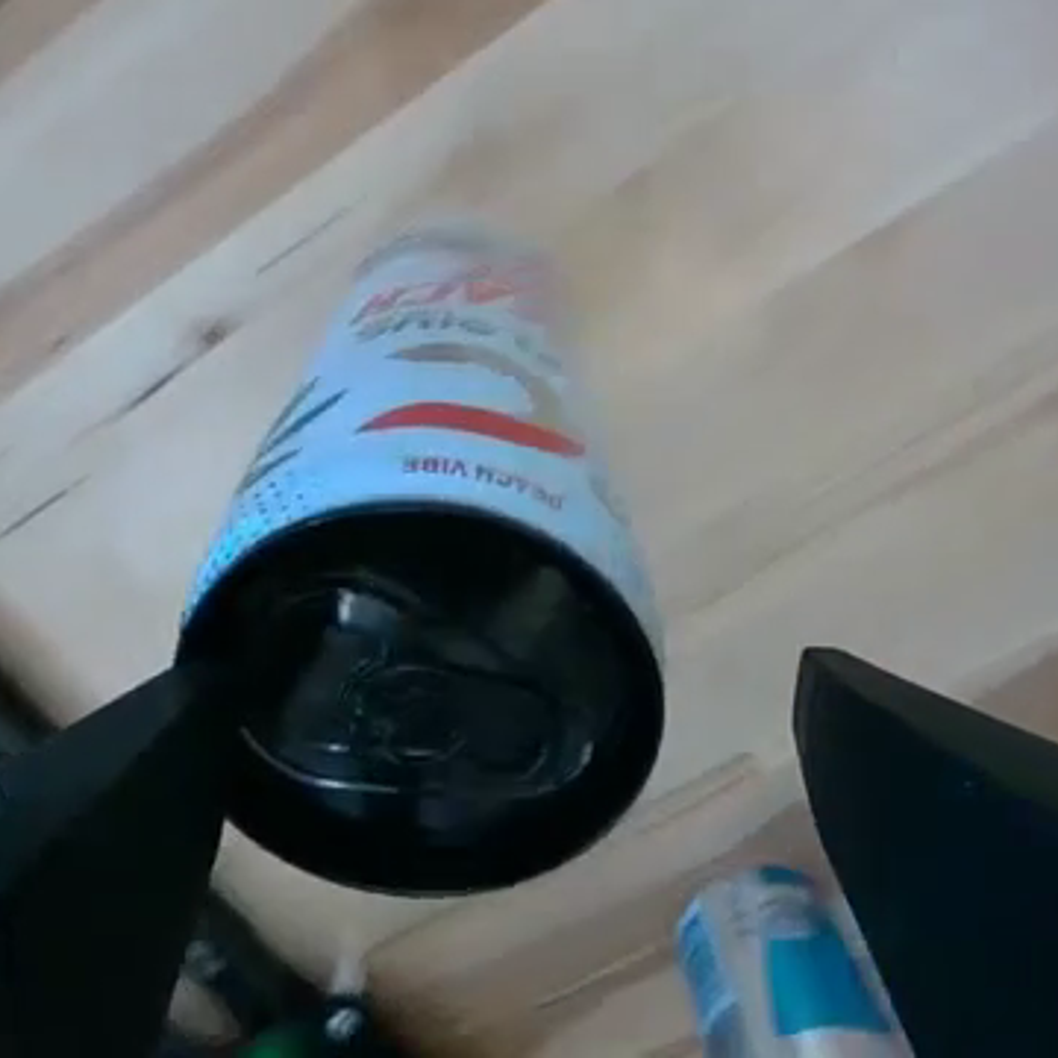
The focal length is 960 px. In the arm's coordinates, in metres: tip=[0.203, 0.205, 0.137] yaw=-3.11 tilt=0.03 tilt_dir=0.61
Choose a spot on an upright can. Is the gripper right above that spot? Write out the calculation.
Upright can: at (421, 636)
Where the gripper would land: (515, 703)
Offset right in the image ≈ -0.011 m
Offset up in the image ≈ 0.010 m
Image right, in the arm's axes = (cos(yaw), sin(yaw)) = (cos(-3.11), sin(-3.11)) = (-1.000, -0.032)
Image up, in the arm's axes = (-sin(yaw), cos(yaw)) = (0.032, -1.000)
Move = offset right * image right + offset up * image up = -0.011 * (-1.000, -0.032) + 0.010 * (0.032, -1.000) = (0.011, -0.010) m
New position = tip + move = (0.203, 0.205) + (0.011, -0.010) = (0.214, 0.195) m
Length of the move = sqrt(0.011^2 + (-0.010)^2) = 0.015 m
Lined up (within 0.02 m)? 0.015 < 0.02, so yes
